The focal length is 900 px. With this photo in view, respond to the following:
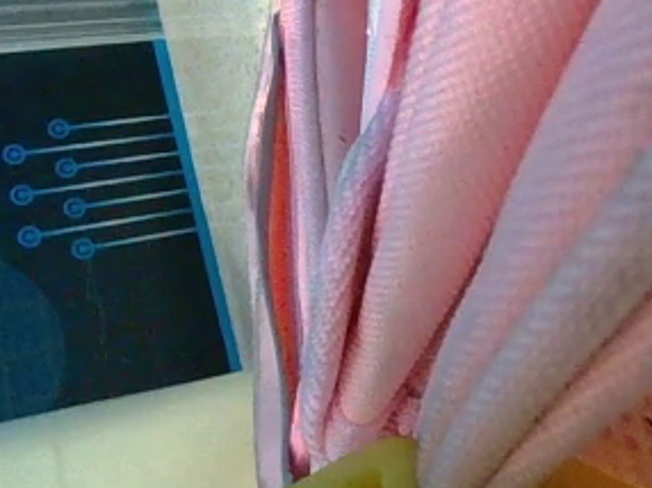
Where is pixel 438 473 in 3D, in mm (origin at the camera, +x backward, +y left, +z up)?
(-75, -9, -19)

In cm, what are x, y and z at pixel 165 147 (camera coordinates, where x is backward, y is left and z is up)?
(-82.7, 14.3, 8.9)

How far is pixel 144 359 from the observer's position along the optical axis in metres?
0.78

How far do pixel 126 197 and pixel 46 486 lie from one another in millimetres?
334

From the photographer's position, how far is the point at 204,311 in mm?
802

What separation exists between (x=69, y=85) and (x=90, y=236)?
0.454ft

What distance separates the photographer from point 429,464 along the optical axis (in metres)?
0.08

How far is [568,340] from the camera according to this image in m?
0.07

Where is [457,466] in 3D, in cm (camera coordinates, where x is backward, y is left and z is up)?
(-7.2, -1.1, -1.8)

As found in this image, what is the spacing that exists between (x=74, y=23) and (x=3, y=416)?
336 millimetres

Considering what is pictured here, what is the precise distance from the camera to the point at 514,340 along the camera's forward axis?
2.77 inches

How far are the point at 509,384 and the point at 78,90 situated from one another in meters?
0.80

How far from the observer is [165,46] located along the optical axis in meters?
0.83

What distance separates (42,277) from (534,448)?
2.436ft

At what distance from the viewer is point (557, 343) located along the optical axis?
0.218ft

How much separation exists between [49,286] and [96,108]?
0.16 meters

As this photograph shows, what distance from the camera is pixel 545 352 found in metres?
0.07

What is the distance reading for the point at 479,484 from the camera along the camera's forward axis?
0.07m
